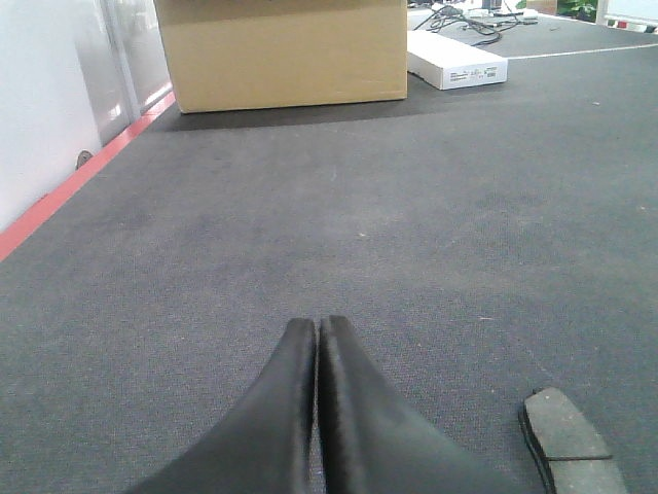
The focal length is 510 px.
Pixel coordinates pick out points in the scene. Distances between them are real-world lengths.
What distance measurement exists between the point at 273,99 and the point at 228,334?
688 mm

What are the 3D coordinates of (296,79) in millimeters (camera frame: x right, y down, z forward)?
(-37, -279, 970)

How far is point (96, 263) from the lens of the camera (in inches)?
19.81

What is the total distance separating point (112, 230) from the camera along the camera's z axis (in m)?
0.567

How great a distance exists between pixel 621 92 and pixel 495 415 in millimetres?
826

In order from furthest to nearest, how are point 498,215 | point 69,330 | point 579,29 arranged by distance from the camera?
point 579,29 > point 498,215 > point 69,330

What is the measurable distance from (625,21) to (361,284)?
5.259 ft

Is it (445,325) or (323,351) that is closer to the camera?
(323,351)

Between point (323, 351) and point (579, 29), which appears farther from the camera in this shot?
point (579, 29)

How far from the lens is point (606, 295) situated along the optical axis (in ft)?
1.277

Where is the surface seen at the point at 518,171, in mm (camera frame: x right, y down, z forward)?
(246, -67, 620)

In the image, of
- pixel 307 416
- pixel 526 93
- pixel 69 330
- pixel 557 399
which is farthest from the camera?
pixel 526 93

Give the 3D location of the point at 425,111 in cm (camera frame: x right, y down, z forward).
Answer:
(19.2, -20.2, 89.9)

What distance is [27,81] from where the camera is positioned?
707 mm

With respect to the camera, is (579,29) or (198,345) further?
(579,29)

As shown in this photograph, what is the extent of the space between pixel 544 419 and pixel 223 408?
0.617 feet

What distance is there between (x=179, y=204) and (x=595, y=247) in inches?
17.61

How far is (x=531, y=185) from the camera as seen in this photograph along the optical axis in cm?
57.9

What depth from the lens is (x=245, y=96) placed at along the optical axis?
38.92 inches

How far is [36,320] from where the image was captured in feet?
1.398

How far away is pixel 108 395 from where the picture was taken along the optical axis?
343 millimetres

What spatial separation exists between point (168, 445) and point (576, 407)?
0.240m

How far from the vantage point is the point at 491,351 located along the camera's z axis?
347mm
